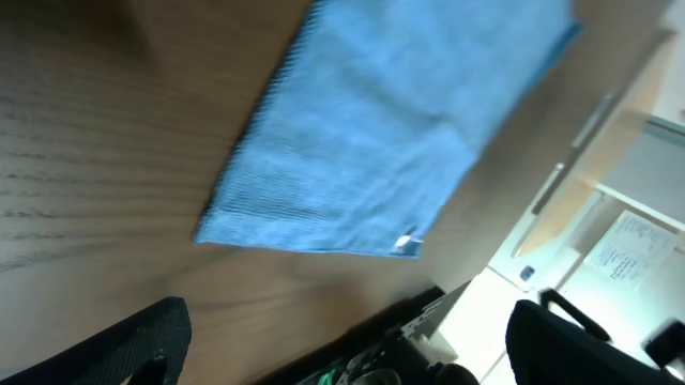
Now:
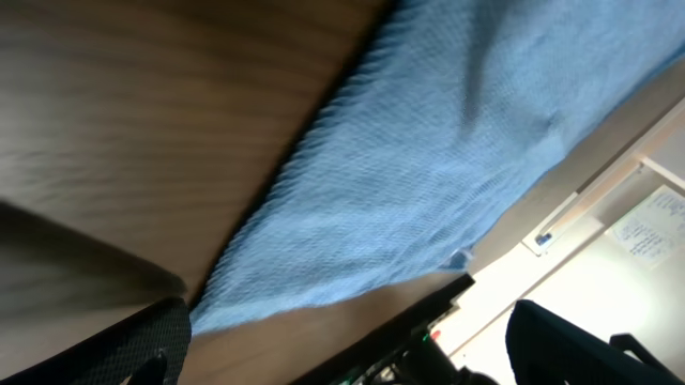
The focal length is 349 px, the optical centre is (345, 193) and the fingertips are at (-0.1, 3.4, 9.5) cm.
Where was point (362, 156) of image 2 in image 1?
[297, 120]
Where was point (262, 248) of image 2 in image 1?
[243, 173]
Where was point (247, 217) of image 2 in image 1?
[235, 145]
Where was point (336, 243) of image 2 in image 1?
[291, 186]
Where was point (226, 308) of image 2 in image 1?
[224, 216]
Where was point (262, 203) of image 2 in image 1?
[243, 136]
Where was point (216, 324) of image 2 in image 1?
[218, 232]
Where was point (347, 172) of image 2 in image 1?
[289, 127]
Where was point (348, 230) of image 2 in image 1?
[297, 177]
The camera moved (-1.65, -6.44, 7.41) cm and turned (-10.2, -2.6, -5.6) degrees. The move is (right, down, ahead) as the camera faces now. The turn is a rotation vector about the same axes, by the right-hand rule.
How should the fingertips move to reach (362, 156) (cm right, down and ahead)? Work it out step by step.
Same point in image 1: (297, 120)
Lens distortion: small
Without the rotation = (297, 120) rotated by (10.2, 2.6, 5.6) degrees = (322, 49)
Parallax in y = 49 - 156 = -107 px
Pixels from centre = 49 - 193 = -144 px
Depth = (focal length · move down - pixels from centre · move ahead) / parallax = (349 · (-6.44) - (-144) · 7.41) / (-107) = (-2247.56 - (-1067.04)) / (-107) = -1180.52 / (-107) = 11.0 cm
Right of the camera = (x - centre x) · depth / focal length = (362 - 345) · 11.0 / 349 = 0.5 cm
Down from the camera = (y - centre y) · depth / focal length = (156 - 193) · 11.0 / 349 = -1.2 cm
From the fingertips = (right, down, depth) - fingertips = (0.5, -1.2, 11.0) - (-0.1, 3.4, 9.5) = (0.6, -4.6, 1.5) cm
Would the fingertips close on that exact spot? no
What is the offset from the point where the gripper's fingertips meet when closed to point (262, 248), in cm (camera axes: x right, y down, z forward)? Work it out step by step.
Same point in image 1: (243, 173)
Lens distortion: small
Without the rotation = (243, 173) rotated by (10.2, 2.6, 5.6) degrees = (263, 101)
Parallax in y = 101 - 248 = -147 px
Pixels from centre = 101 - 193 = -92 px
Depth = (focal length · move down - pixels from centre · move ahead) / parallax = (349 · (-6.44) - (-92) · 7.41) / (-147) = (-2247.56 - (-681.72)) / (-147) = -1565.84 / (-147) = 10.7 cm
Right of the camera = (x - centre x) · depth / focal length = (262 - 345) · 10.7 / 349 = -2.5 cm
Down from the camera = (y - centre y) · depth / focal length = (248 - 193) · 10.7 / 349 = 1.7 cm
From the fingertips = (right, down, depth) - fingertips = (-2.5, 1.7, 10.7) - (-0.1, 3.4, 9.5) = (-2.4, -1.7, 1.2) cm
Would the fingertips close on that exact spot? no
